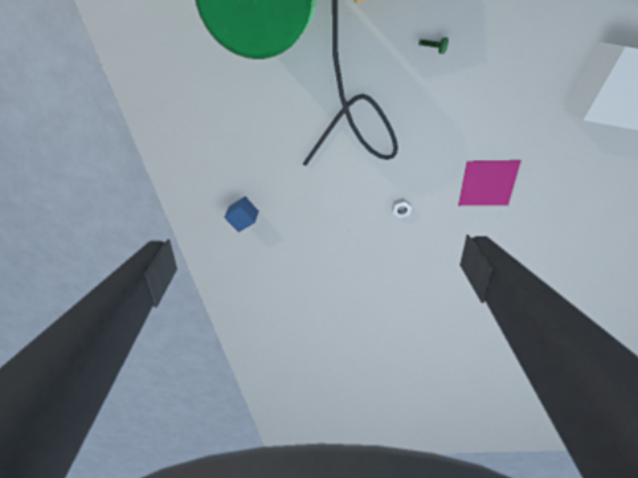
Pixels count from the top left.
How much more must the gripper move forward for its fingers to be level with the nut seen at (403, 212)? 24.7 cm
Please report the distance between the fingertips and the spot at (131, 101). 32.2 cm
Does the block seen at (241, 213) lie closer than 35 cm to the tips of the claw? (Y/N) Y
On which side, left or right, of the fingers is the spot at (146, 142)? Left
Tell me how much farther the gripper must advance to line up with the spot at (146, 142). 26.2 cm
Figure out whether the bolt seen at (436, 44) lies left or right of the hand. Right
